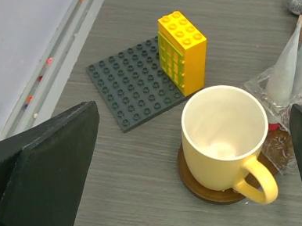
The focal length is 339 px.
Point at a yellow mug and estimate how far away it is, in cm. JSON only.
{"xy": [224, 134], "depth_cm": 38.7}
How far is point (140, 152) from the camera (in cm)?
42.8
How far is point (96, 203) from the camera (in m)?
0.385
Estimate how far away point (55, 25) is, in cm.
62.1
